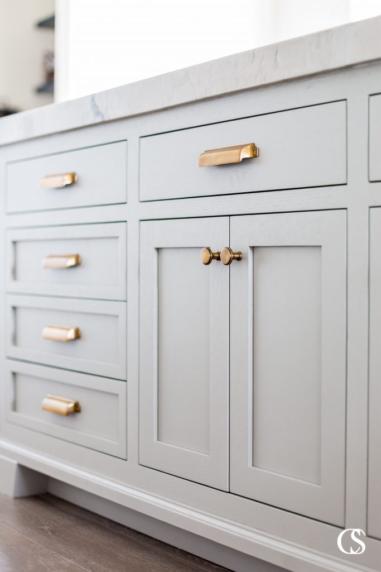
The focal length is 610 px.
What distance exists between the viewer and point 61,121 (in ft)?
4.51

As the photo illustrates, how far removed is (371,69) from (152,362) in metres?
0.65

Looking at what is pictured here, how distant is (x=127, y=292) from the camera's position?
123cm

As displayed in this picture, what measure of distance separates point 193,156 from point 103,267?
34cm

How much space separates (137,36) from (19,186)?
1.99ft

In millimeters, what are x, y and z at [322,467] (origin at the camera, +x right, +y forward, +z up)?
(196, 904, -271)

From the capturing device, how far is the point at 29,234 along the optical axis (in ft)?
4.91

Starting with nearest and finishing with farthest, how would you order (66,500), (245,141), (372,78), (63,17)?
1. (372,78)
2. (245,141)
3. (66,500)
4. (63,17)

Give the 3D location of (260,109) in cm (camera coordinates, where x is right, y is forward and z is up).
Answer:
(11, 98, 29)

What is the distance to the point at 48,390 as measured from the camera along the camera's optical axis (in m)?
1.45

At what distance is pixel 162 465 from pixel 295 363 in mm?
377

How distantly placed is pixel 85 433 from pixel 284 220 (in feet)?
2.27

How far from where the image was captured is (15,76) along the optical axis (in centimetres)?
267

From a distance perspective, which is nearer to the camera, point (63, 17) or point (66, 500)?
point (66, 500)

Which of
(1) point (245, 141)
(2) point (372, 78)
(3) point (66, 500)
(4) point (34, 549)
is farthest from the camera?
(3) point (66, 500)

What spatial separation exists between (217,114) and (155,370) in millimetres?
490

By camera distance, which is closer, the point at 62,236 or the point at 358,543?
the point at 358,543

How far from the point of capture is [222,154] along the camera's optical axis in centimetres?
101

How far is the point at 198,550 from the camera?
45.6 inches

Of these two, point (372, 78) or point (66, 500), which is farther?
point (66, 500)

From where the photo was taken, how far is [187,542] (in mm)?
1180

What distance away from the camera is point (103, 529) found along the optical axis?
4.29 feet

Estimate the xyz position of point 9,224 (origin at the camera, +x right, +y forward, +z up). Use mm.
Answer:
(-468, 1563, 159)
